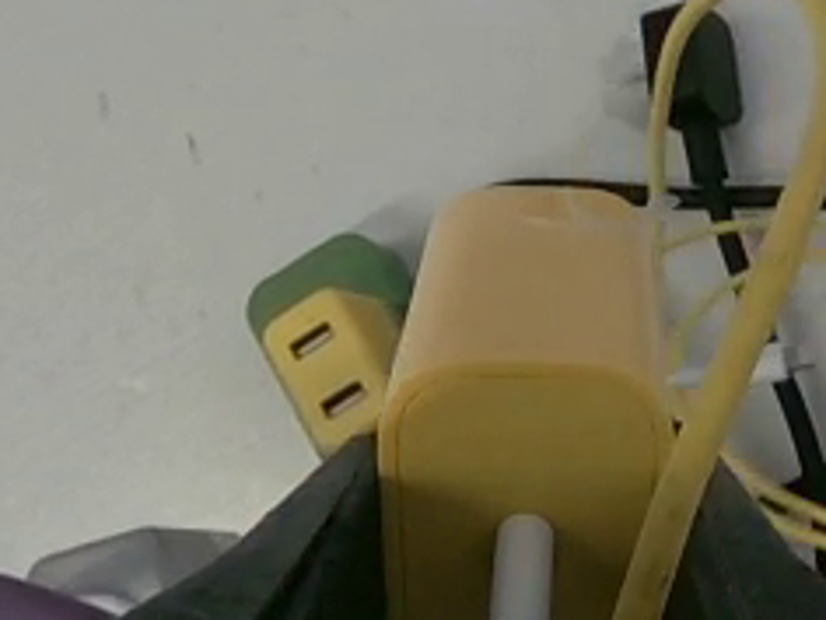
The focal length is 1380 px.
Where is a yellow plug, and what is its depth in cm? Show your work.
Position in the image: (530, 394)
Opposite edges: (379, 453), (666, 453)
Size in pixels = 666 - 379 = 287 px
Real size ≈ 2.6 cm
Distance = focal length * real size / size in pixels = 1380 * 2.6 / 287 = 12.5 cm
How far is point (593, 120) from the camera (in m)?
0.437
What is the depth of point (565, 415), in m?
0.124
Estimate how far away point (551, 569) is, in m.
0.103
